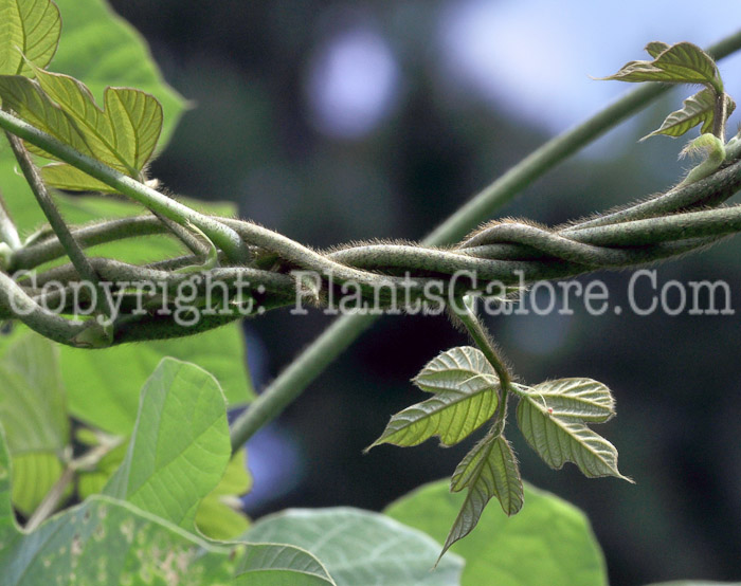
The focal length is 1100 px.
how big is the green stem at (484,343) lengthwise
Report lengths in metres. 0.027 metres
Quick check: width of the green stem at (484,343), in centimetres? 0.4 centimetres
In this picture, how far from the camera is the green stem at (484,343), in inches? 11.8 inches
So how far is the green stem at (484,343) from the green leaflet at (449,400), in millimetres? 20 millimetres
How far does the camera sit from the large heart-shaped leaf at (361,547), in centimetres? 44.0 centimetres
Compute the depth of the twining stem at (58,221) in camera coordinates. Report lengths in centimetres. 30.2 centimetres
